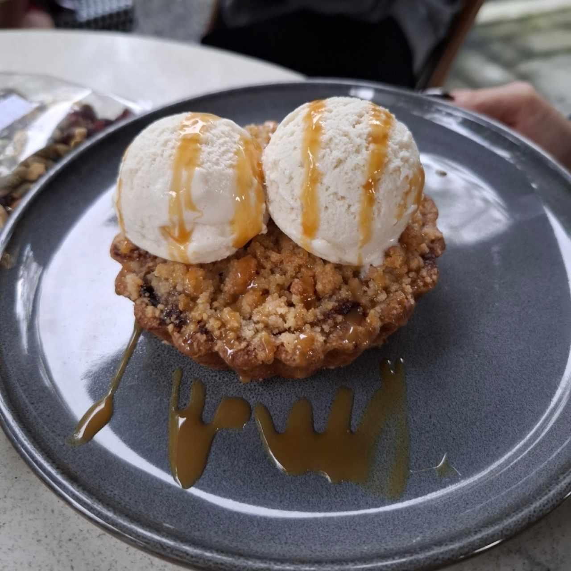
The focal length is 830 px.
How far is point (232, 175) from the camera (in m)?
0.248
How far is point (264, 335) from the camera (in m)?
0.246
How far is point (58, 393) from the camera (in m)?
0.255
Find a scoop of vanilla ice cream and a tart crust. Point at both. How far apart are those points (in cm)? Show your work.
Scoop of vanilla ice cream: pixel (343, 179), depth ≈ 24.5 cm
Tart crust: pixel (279, 298), depth ≈ 25.5 cm
Difference across the image ≈ 4.0 cm
Depth difference = 25.5 - 24.5 = 1.0 cm
Total distance = √(difference across the image² + depth difference²) = √(4.0² + 1.0²) = 4.1 cm
